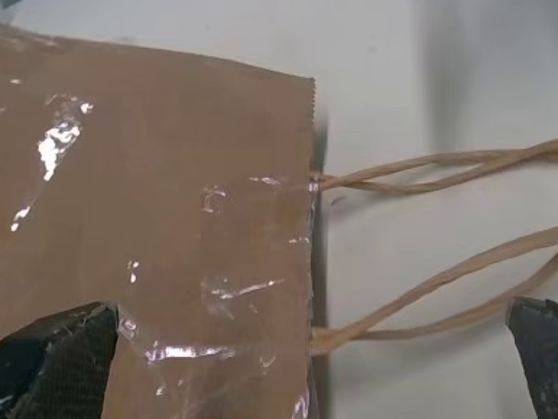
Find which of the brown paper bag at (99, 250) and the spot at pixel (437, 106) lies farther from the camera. the spot at pixel (437, 106)
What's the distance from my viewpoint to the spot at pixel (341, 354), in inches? 6.7 inches
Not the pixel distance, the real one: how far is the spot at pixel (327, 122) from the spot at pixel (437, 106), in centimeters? 4.9 centimeters
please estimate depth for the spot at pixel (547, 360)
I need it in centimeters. 8.7 centimeters
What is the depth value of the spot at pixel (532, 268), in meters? 0.160 meters
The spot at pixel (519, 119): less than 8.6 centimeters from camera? no
